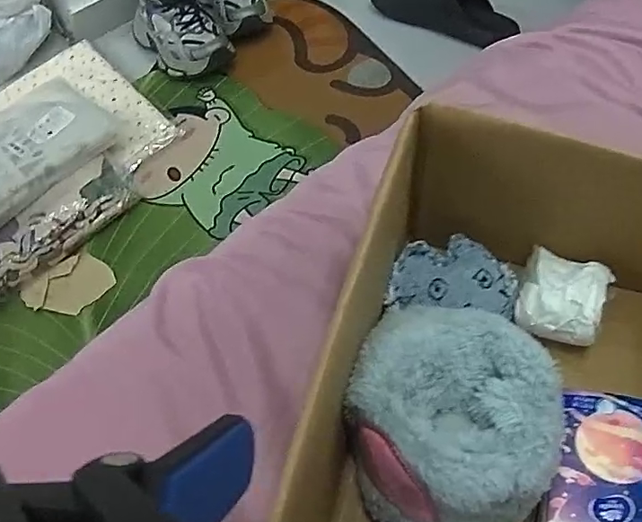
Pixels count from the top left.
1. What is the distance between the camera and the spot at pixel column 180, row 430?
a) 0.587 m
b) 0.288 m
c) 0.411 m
b
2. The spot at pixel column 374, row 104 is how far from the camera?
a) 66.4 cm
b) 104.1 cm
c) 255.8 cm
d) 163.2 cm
b
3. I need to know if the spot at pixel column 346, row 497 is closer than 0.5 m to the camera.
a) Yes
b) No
a
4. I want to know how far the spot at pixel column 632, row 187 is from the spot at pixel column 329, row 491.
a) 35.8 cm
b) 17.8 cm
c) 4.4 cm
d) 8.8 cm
b
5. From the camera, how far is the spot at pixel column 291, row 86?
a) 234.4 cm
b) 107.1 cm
b
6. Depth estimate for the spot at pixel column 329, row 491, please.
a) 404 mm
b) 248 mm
b
